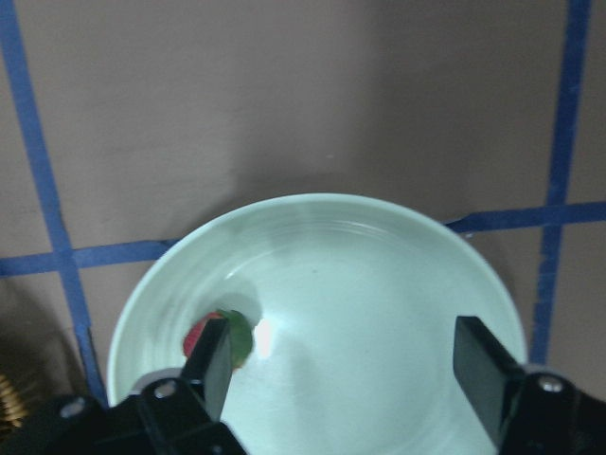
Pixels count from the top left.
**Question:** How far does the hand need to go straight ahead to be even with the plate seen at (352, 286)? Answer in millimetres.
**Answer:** 57 mm

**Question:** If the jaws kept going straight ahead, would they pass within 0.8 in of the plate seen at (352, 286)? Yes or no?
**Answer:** Yes

